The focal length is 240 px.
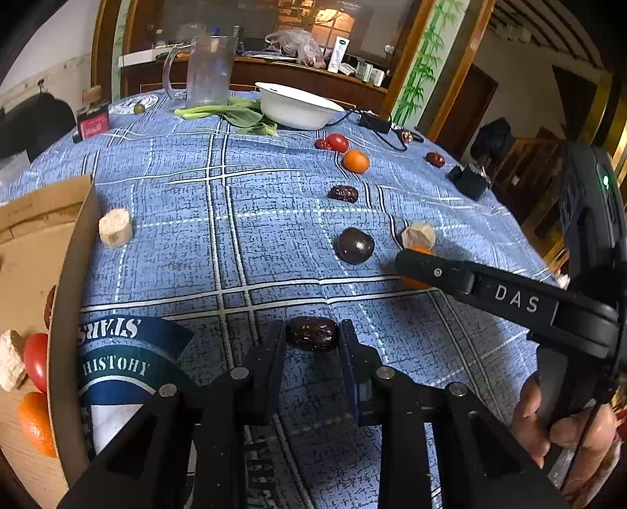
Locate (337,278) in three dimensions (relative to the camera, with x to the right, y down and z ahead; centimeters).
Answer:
(1.8, 1.0, 16.6)

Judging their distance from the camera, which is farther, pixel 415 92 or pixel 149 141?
pixel 415 92

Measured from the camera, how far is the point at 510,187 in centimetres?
226.4

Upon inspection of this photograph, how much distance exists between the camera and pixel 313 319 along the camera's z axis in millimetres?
123

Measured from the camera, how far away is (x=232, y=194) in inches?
7.66

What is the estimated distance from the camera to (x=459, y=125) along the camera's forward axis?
10.836ft

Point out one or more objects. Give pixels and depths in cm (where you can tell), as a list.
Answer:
- pale chunk [10, 360]
- glass jug [209, 70]
- dark red date [312, 333]: 11.7 cm
- cardboard box [71, 250]
- mandarin [37, 424]
- tomato [35, 360]

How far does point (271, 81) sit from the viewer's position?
701 millimetres

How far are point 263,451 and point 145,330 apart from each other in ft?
0.289

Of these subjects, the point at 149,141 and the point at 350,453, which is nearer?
the point at 350,453

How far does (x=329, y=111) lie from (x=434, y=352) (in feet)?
1.116

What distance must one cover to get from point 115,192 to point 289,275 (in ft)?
0.594

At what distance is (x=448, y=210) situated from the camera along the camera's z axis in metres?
0.302

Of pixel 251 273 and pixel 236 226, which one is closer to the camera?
pixel 251 273

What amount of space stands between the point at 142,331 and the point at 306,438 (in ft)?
0.336

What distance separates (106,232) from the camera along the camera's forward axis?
0.395ft

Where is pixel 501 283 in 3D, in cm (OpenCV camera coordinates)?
(7.4, 0.8, 7.3)

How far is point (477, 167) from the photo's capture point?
0.358 m
